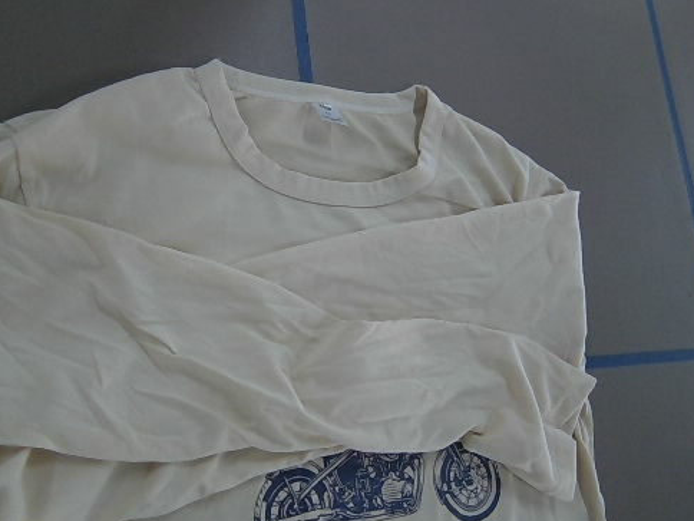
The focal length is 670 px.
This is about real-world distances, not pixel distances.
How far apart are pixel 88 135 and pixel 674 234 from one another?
0.506m

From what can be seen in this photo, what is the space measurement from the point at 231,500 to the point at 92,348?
11.2 cm

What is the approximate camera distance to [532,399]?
452 millimetres

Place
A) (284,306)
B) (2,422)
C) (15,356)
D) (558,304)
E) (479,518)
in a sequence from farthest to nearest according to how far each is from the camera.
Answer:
(558,304) → (479,518) → (284,306) → (15,356) → (2,422)

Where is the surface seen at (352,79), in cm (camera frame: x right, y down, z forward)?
(0.4, -13.0, 48.5)

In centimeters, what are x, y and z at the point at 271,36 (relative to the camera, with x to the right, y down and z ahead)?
(-5.2, -15.3, 46.1)

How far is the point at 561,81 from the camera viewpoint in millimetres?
594

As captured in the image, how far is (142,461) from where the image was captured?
33.2 centimetres

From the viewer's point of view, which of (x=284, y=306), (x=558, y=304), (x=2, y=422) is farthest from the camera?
(x=558, y=304)

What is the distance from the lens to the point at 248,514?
366 millimetres

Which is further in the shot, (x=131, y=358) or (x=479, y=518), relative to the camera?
(x=479, y=518)

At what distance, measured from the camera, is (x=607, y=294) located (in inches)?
21.63

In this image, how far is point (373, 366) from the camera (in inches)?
16.05

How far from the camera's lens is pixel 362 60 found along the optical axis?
1.619ft

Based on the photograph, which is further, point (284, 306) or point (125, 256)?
point (284, 306)

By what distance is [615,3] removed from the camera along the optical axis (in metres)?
0.663

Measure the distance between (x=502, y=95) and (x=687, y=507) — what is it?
0.364 m

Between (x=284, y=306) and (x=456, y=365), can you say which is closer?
(x=284, y=306)

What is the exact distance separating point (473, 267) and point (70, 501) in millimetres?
300

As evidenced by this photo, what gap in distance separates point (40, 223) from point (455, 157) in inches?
11.55

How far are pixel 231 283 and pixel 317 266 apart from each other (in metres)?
0.060

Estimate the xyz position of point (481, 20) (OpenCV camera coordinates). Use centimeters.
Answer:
(11.2, -20.1, 56.5)

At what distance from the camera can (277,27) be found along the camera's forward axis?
465 millimetres
